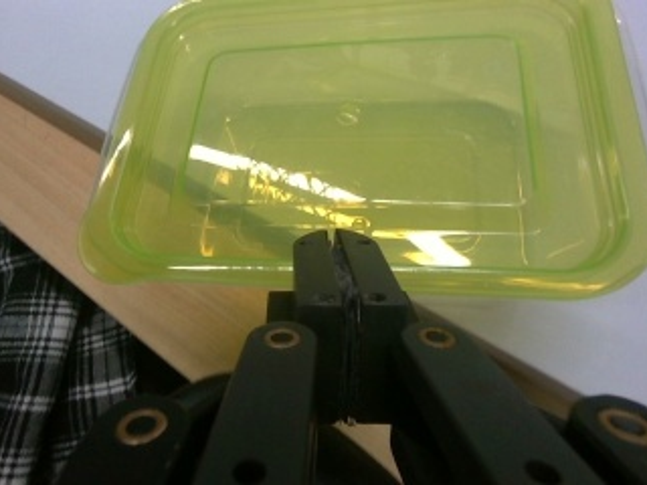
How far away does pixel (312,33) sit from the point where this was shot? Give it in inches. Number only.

8.6

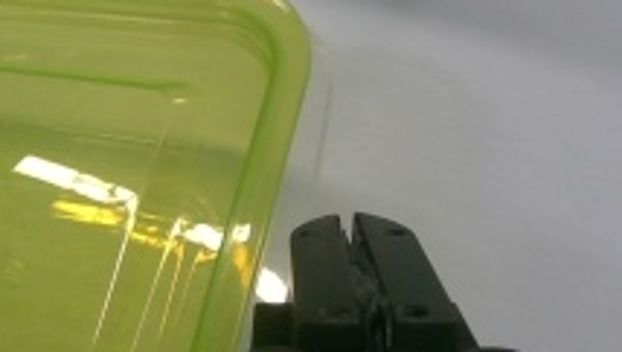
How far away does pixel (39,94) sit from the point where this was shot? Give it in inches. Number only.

7.5

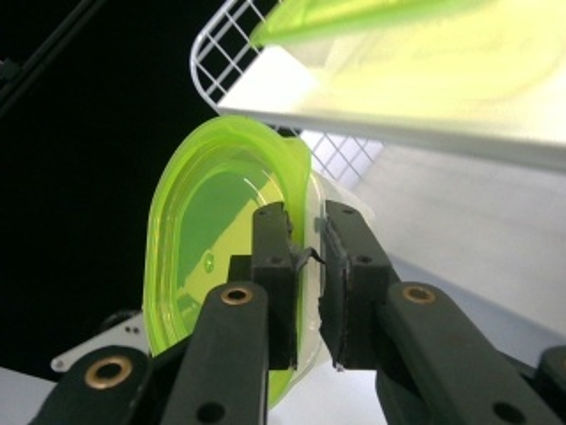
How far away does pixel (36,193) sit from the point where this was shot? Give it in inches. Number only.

41.0

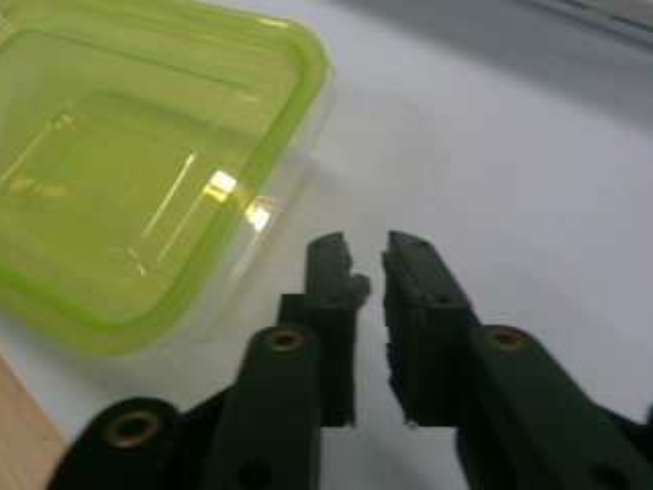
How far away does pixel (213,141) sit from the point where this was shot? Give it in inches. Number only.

7.4

